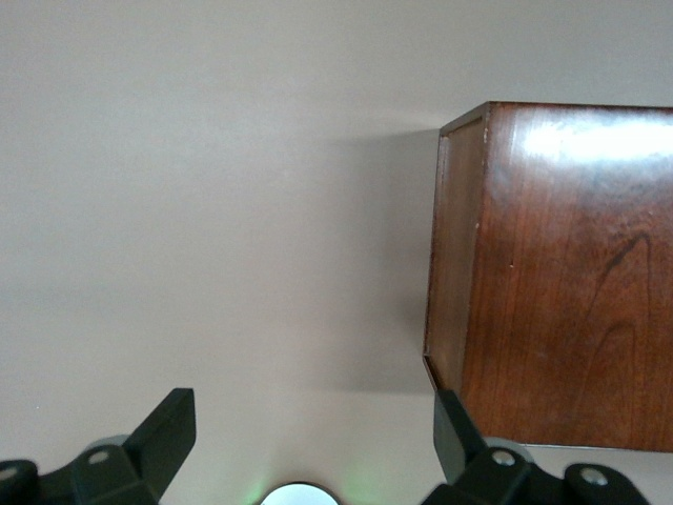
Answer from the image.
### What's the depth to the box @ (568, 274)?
0.391 m.

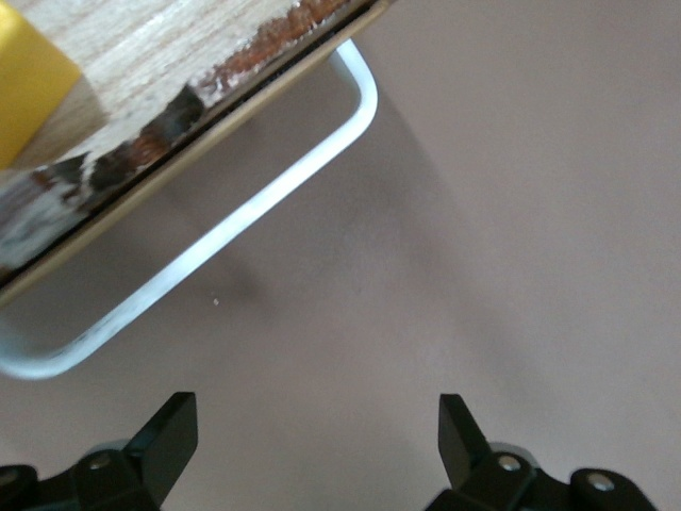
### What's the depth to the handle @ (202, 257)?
0.145 m.

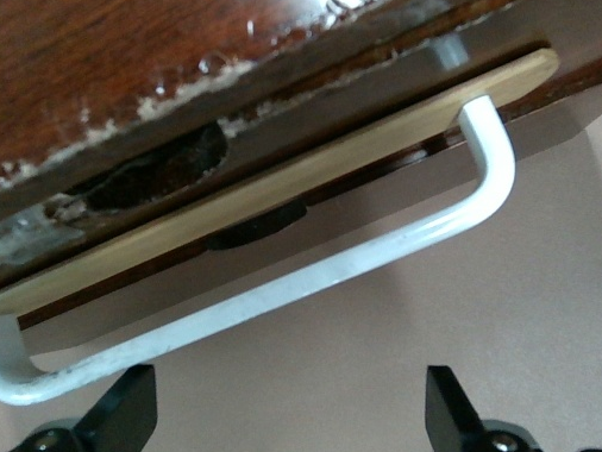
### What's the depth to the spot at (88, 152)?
0.082 m.

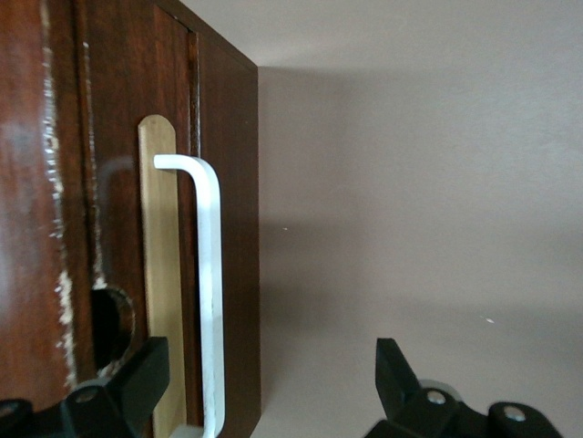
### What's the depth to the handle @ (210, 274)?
0.183 m.

